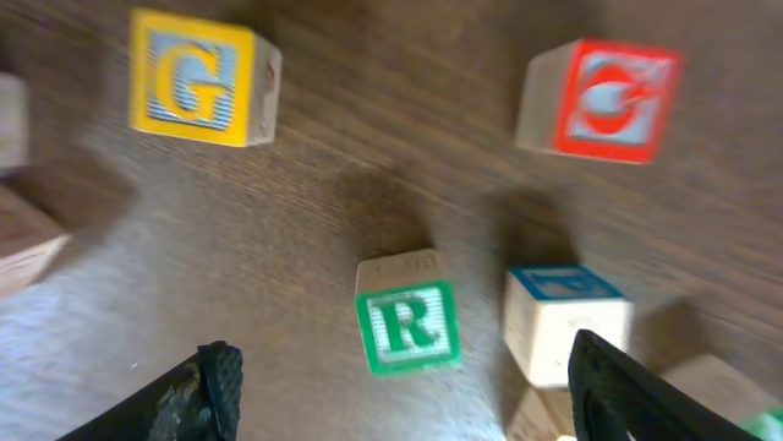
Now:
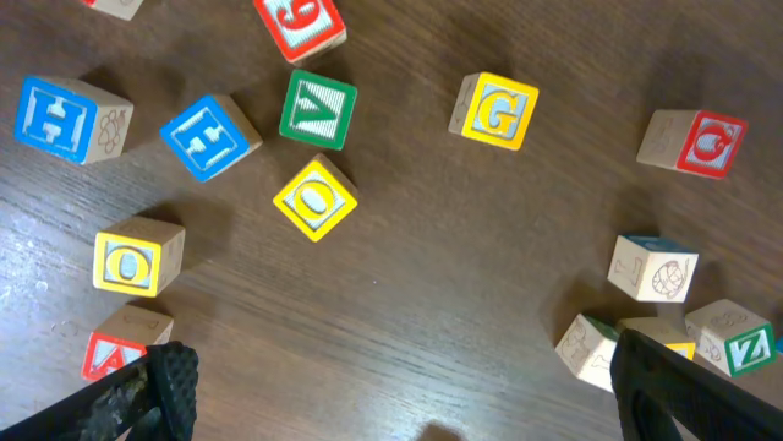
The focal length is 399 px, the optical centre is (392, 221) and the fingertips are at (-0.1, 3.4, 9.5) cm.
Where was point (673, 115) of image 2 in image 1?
[550, 60]
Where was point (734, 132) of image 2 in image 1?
[657, 74]
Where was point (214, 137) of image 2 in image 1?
out of view
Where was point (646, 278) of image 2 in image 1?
[539, 347]
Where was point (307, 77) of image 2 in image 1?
out of view
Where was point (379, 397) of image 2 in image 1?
out of view
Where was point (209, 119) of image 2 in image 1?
out of view
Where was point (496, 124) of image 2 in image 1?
[192, 103]
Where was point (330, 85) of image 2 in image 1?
out of view
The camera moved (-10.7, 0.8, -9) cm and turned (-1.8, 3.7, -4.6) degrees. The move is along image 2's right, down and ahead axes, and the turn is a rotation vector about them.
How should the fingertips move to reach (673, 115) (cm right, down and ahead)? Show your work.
Match in image 1: (550, 60)
Lens distortion: small
Without the rotation = (550, 60) rotated by (1.8, -3.7, 4.6) degrees = (535, 61)
Disparity in x = 535 - 673 = -138 px
Pixels from centre = 535 - 392 = 143 px
Depth = (focal length * move right - pixels from centre * move ahead) / disparity = (399 * (-10.7) - 143 * (-9)) / (-138) = (-4269.3 - (-1287)) / (-138) = -2982.3 / (-138) = 21.6 cm
Right of the camera: about 15.5 cm
Down from the camera: about -5.8 cm
From the fingertips = (right, down, depth) - fingertips = (15.5, -5.8, 21.6) - (-0.1, 3.4, 9.5) = (15.6, -9.2, 12.1) cm
Between the fingers? no
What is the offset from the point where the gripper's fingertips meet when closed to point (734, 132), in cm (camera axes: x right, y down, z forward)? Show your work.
Match in image 1: (657, 74)
Lens distortion: small
Without the rotation = (657, 74) rotated by (1.8, -3.7, 4.6) degrees = (635, 86)
Disparity in x = 635 - 734 = -99 px
Pixels from centre = 635 - 392 = 243 px
Depth = (focal length * move right - pixels from centre * move ahead) / disparity = (399 * (-10.7) - 243 * (-9)) / (-99) = (-4269.3 - (-2187)) / (-99) = -2082.3 / (-99) = 21.0 cm
Right of the camera: about 18.3 cm
Down from the camera: about -4.7 cm
From the fingertips = (right, down, depth) - fingertips = (18.3, -4.7, 21.0) - (-0.1, 3.4, 9.5) = (18.4, -8.1, 11.5) cm
Between the fingers? no
